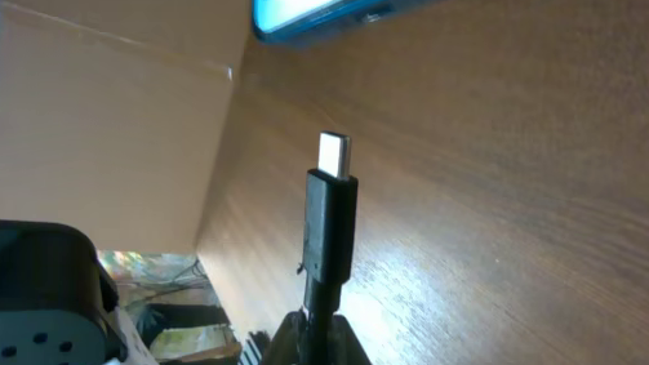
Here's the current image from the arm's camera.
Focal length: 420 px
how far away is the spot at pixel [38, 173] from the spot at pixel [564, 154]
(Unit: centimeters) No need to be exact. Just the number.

79

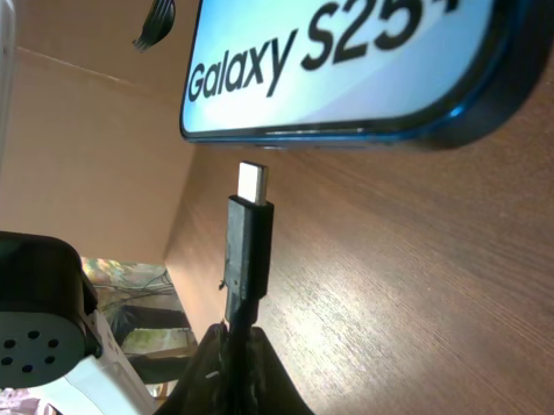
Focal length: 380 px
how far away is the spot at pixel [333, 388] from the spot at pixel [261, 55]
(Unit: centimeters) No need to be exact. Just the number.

40

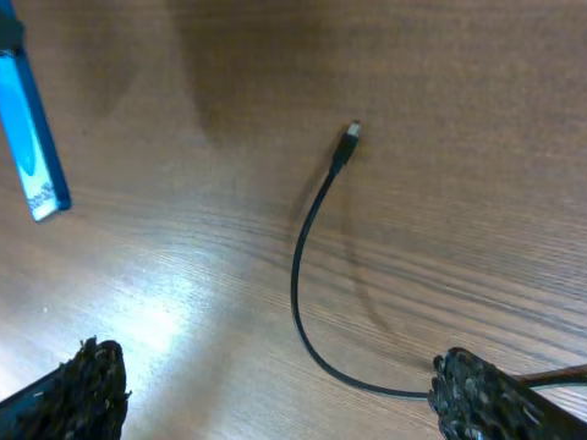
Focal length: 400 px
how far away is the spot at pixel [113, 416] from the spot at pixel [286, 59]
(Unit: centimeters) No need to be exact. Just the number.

23

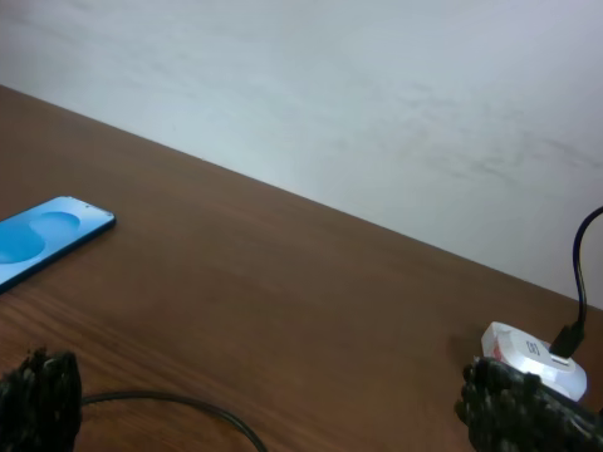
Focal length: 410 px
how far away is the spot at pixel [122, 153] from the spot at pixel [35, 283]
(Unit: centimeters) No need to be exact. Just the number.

31

